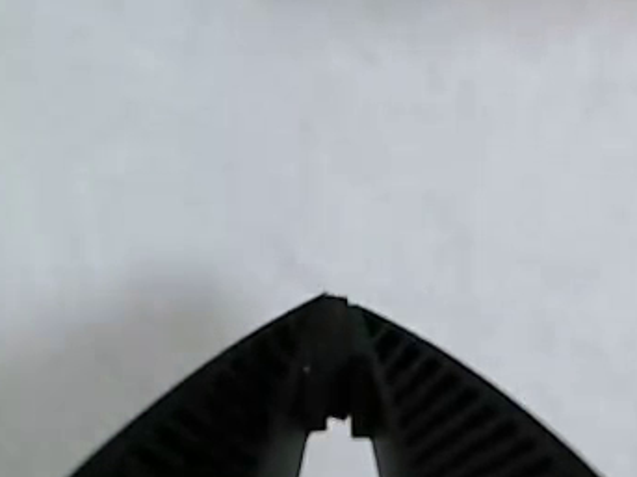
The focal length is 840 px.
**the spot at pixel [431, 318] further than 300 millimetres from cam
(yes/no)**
no

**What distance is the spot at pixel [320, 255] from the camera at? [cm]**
16.5 centimetres

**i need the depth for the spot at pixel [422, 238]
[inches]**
6.5 inches

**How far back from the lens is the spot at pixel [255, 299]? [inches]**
6.5 inches

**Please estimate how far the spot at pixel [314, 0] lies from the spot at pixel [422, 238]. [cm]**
5.9 centimetres

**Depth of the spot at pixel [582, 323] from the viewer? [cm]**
15.7 centimetres

